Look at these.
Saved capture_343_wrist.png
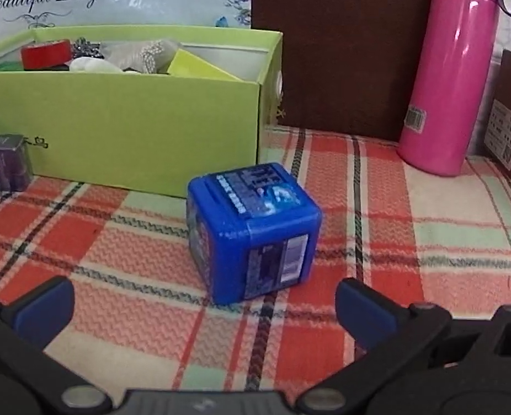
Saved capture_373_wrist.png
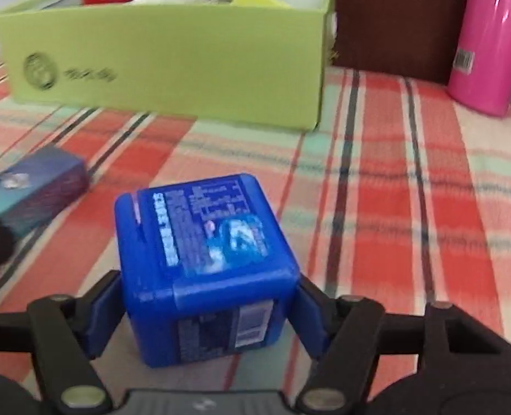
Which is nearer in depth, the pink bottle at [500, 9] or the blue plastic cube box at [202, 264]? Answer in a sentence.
Depth-wise, of the pink bottle at [500, 9] and the blue plastic cube box at [202, 264], the nearer is the blue plastic cube box.
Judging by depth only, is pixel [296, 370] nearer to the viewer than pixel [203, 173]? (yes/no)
Yes.
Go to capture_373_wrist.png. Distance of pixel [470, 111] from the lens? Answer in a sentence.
The distance between the lens and pixel [470, 111] is 12.7 inches.
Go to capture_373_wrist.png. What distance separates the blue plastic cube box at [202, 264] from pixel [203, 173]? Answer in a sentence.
Going straight from the blue plastic cube box at [202, 264] to pixel [203, 173] covers 5.7 inches.
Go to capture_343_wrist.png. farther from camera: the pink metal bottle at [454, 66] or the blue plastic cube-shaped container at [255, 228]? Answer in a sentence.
Of the pink metal bottle at [454, 66] and the blue plastic cube-shaped container at [255, 228], the one with the larger depth is the pink metal bottle.
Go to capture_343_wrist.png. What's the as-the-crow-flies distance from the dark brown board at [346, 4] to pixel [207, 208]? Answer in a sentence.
Between the dark brown board at [346, 4] and pixel [207, 208], the distance is 10.2 inches.
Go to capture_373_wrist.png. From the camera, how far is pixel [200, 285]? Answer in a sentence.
As far as I can tell, pixel [200, 285] is 4.4 inches from the camera.
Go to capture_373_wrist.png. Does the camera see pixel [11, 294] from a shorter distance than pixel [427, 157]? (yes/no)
Yes.
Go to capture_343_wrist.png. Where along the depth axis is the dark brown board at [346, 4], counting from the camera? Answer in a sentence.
The image puts the dark brown board at [346, 4] at a depth of 13.4 inches.
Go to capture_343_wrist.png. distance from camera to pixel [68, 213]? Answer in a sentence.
Pixel [68, 213] has a depth from the camera of 10.3 inches.
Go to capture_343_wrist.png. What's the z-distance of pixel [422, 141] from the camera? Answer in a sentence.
Pixel [422, 141] sits 12.9 inches from the camera.
